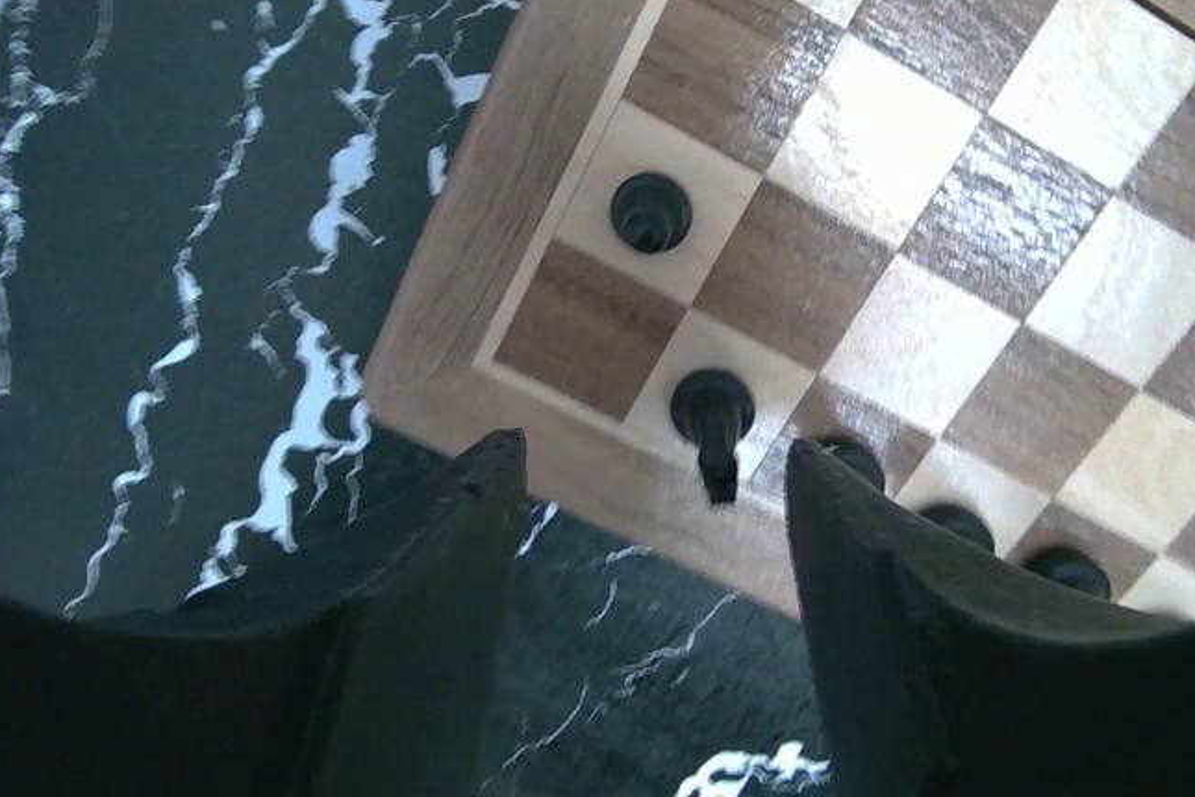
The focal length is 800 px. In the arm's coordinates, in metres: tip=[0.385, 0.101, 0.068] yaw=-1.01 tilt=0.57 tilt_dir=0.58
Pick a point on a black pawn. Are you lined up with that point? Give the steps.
Black pawn: pixel (653, 214)
Spot straight below the gripper: (653, 411)
Offset right in the picture: about 0.000 m
Offset up in the picture: about 0.043 m
Picture right, in the arm's axes = (cos(yaw), sin(yaw)) = (cos(-1.01), sin(-1.01)) = (0.532, -0.847)
Picture up, in the arm's axes = (-sin(yaw), cos(yaw)) = (0.847, 0.532)
Move = offset right * picture right + offset up * picture up = 0.000 * (0.532, -0.847) + 0.043 * (0.847, 0.532) = (0.036, 0.023) m
New position = tip + move = (0.385, 0.101) + (0.036, 0.023) = (0.421, 0.124) m
Distance to move = sqrt(0.036^2 + 0.023^2) = 0.043 m
Lined up (within 0.02 m)? 0.043 >= 0.02, so no
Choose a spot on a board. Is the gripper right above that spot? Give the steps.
Board: pixel (1056, 267)
Spot straight below the gripper: (653, 411)
Offset right in the picture: about 0.080 m
Offset up in the picture: about 0.031 m
Picture right, in the arm's axes = (cos(yaw), sin(yaw)) = (cos(-1.01), sin(-1.01)) = (0.532, -0.847)
Picture up, in the arm's axes = (-sin(yaw), cos(yaw)) = (0.847, 0.532)
Move = offset right * picture right + offset up * picture up = 0.080 * (0.532, -0.847) + 0.031 * (0.847, 0.532) = (0.069, -0.051) m
New position = tip + move = (0.385, 0.101) + (0.069, -0.051) = (0.454, 0.050) m
Distance to move = sqrt(0.069^2 + (-0.051)^2) = 0.086 m
Lined up (within 0.02 m)? 0.086 >= 0.02, so no
